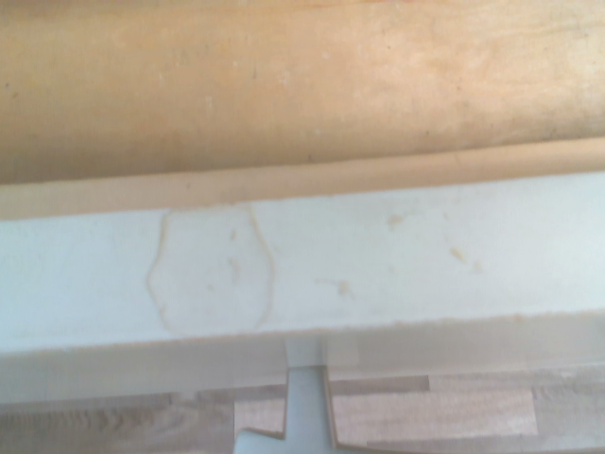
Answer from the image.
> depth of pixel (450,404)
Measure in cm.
84.3
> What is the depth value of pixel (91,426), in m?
0.875
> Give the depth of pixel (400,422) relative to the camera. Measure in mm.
841
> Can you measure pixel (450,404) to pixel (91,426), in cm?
53.8
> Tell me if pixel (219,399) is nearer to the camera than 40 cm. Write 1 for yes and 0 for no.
0
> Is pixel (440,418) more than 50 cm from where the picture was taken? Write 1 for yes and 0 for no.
1
